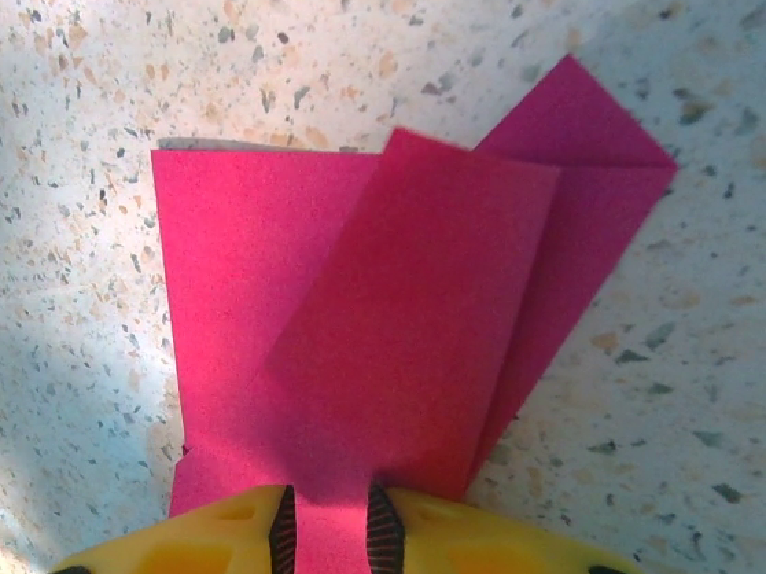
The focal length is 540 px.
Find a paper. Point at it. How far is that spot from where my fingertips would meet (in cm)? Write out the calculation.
Where the fingertips would meet: at (336, 511), depth ≈ 9.3 cm
Paper: at (374, 306), depth ≈ 7.7 cm
Ahead = object depth - fingertip depth = 7.7 - 9.3 = -1.6 cm
Right of the fingertips ≈ 0.5 cm
Down from the fingertips ≈ -3.5 cm
Distance = sqrt(ahead^2 + right^2 + down^2) = sqrt((-1.6)^2 + 0.5^2 + (-3.5)^2) = 3.9 cm
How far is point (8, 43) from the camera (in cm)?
10.5
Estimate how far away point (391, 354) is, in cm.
7.7
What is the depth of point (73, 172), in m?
0.107
